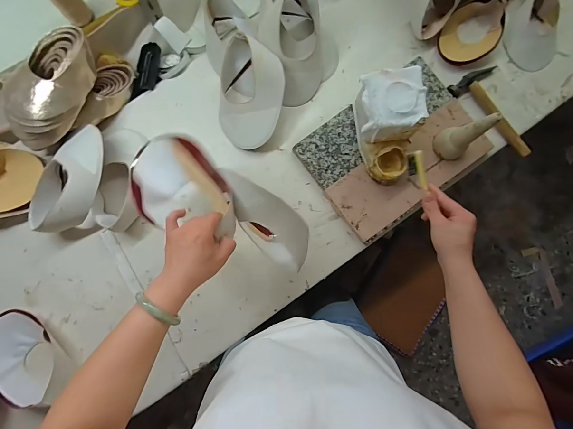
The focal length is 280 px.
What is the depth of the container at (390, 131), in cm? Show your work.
Endpoints: (381, 69), (395, 182)
Real size ≈ 23.9 cm
Apparent size = sqrt((395 - 381)^2 + (182 - 69)^2) = 114 px
Distance = focal length * real size / apparent size = 280 * 23.9 / 114 = 58.7 cm
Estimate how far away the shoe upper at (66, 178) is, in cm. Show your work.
Endpoints: (91, 124), (50, 232)
Real size ≈ 24.9 cm
Apparent size = sqrt((91 - 50)^2 + (232 - 124)^2) = 116 px
Distance = focal length * real size / apparent size = 280 * 24.9 / 116 = 60.1 cm
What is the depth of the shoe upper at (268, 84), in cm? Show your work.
Endpoints: (258, 41), (242, 149)
Real size ≈ 24.2 cm
Apparent size = sqrt((258 - 242)^2 + (149 - 41)^2) = 109 px
Distance = focal length * real size / apparent size = 280 * 24.2 / 109 = 62.2 cm
